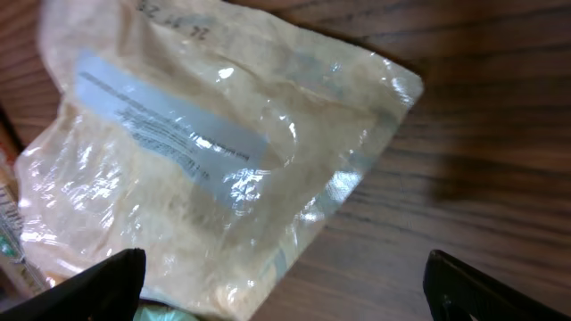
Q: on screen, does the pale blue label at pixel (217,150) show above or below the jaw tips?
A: Above.
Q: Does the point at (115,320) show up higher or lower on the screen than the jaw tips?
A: Lower.
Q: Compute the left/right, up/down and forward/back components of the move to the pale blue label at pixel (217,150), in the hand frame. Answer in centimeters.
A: Left 3.0 cm, up 2.1 cm and forward 4.7 cm.
